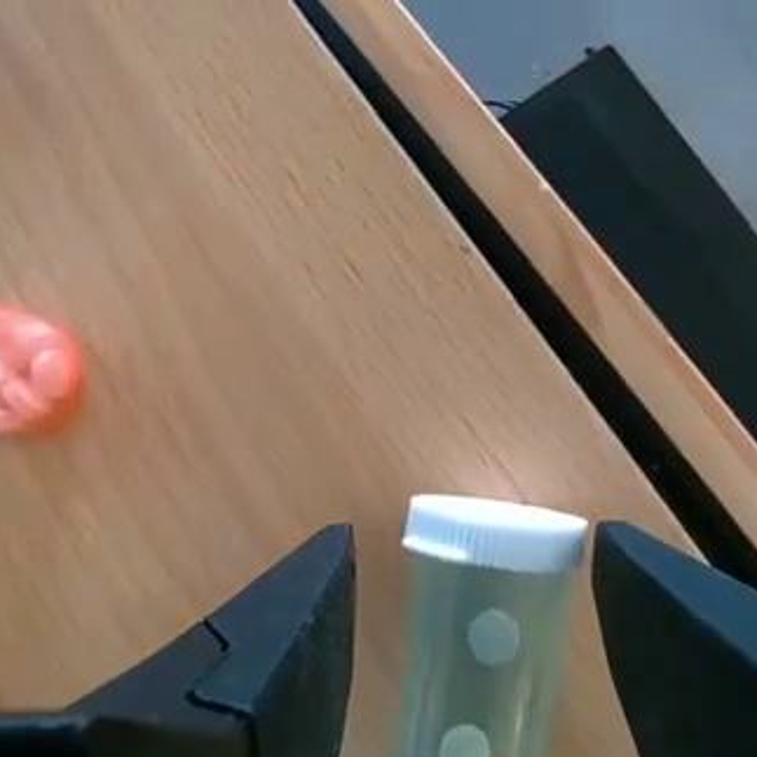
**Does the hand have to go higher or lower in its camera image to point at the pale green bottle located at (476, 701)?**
Down

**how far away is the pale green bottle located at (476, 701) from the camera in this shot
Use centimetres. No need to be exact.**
Around 11 cm

